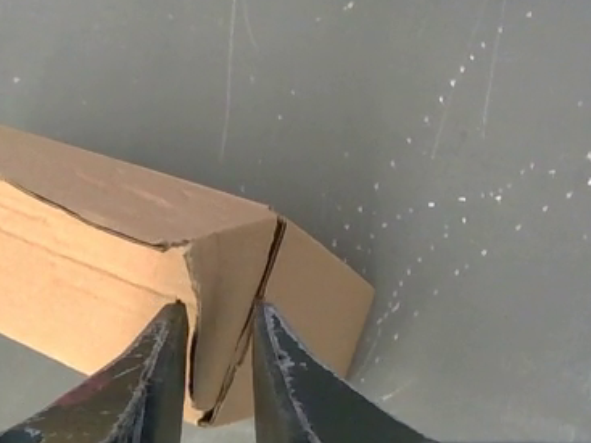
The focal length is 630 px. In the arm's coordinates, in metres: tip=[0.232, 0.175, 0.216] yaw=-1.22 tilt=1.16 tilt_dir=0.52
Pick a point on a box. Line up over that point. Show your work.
Box: pixel (58, 244)
Where the gripper would land: (353, 356)
Gap right in the picture ≈ -0.054 m
Gap up in the picture ≈ 0.023 m
Picture right, in the arm's axes = (cos(yaw), sin(yaw)) = (cos(-1.22), sin(-1.22)) = (0.344, -0.939)
Picture up, in the arm's axes = (-sin(yaw), cos(yaw)) = (0.939, 0.344)
Move = gap right · picture right + gap up · picture up = -0.054 · (0.344, -0.939) + 0.023 · (0.939, 0.344) = (0.003, 0.059) m
New position = tip + move = (0.232, 0.175) + (0.003, 0.059) = (0.235, 0.234) m
Length of the move = √(0.003² + 0.059²) = 0.059 m
Already lined up (within 0.02 m)? 0.059 ≥ 0.02, so no
